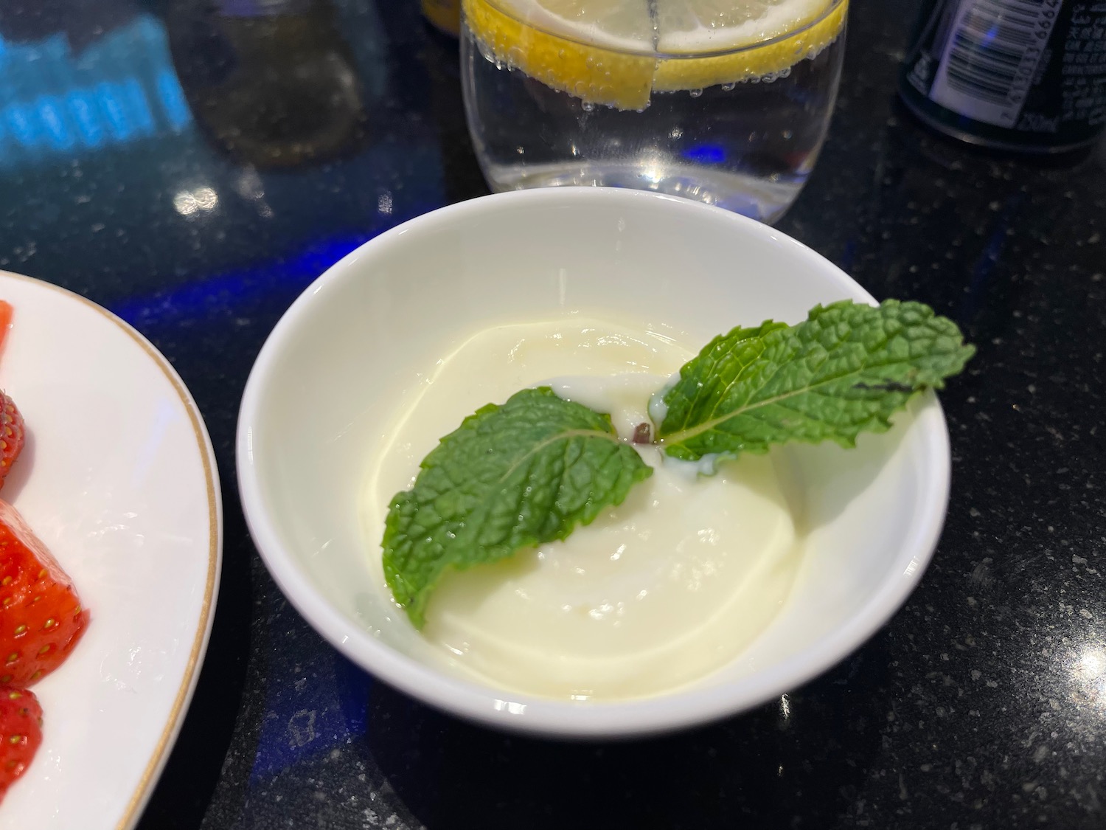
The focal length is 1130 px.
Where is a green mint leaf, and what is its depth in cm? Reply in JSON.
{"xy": [809, 378], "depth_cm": 16.7}
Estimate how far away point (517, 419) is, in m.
0.174
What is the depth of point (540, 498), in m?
0.165
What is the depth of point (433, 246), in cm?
19.3
